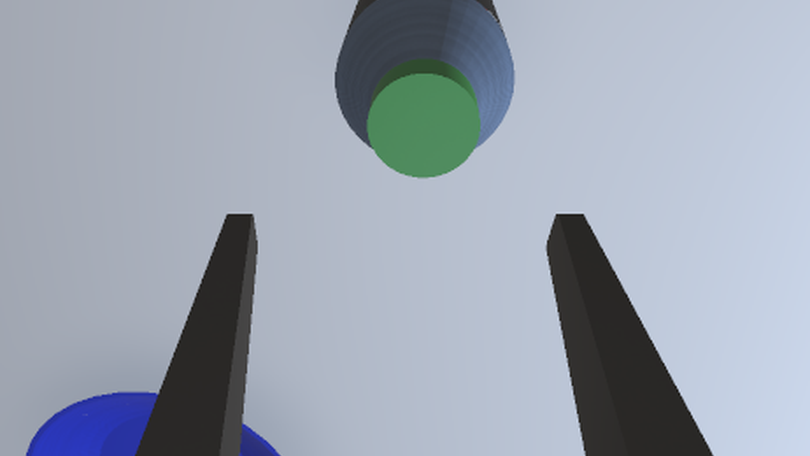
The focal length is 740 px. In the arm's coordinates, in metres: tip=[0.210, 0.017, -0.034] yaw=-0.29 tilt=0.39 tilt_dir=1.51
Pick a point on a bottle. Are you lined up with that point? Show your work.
Bottle: at (425, 64)
Spot straight below the gripper: (409, 105)
Offset right in the picture ≈ 0.004 m
Offset up in the picture ≈ 0.008 m
Picture right, in the arm's axes = (cos(yaw), sin(yaw)) = (cos(-0.29), sin(-0.29)) = (0.958, -0.286)
Picture up, in the arm's axes = (-sin(yaw), cos(yaw)) = (0.286, 0.958)
Move = offset right * picture right + offset up * picture up = 0.004 * (0.958, -0.286) + 0.008 * (0.286, 0.958) = (0.006, 0.007) m
New position = tip + move = (0.210, 0.017) + (0.006, 0.007) = (0.216, 0.024) m
Length of the move = sqrt(0.006^2 + 0.007^2) = 0.009 m
Lined up (within 0.02 m)? 0.009 < 0.02, so yes
